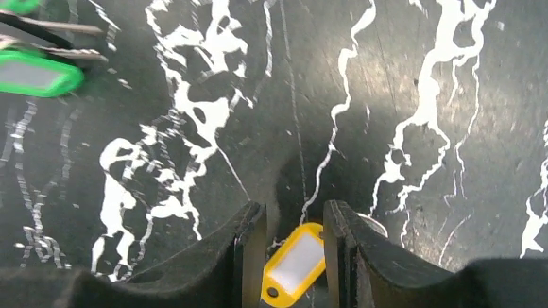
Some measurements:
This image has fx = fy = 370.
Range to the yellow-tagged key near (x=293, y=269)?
6.9 inches
